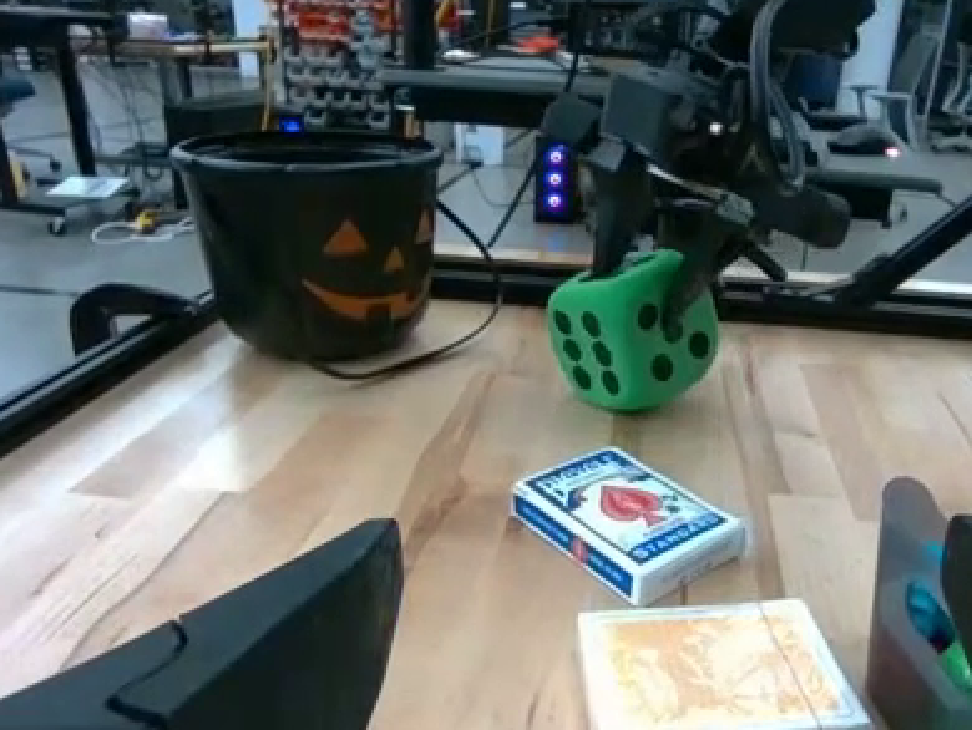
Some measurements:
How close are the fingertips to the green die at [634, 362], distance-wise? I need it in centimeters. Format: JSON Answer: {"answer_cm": 37.8}
